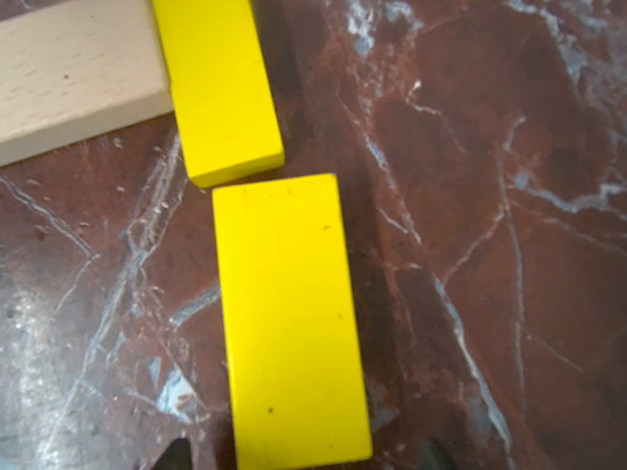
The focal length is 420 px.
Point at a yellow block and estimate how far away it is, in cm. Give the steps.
Position in the image: (287, 318)
Edges: (225, 332), (355, 316)
Size in pixels = √((355 - 225)² + (332 - 316)²) = 131 px
True size ≈ 3.0 cm
Depth = focal length × true size / size in pixels = 420 × 3.0 / 131 = 9.6 cm
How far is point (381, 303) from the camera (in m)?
0.111
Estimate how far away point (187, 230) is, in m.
0.114
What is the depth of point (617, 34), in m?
0.119
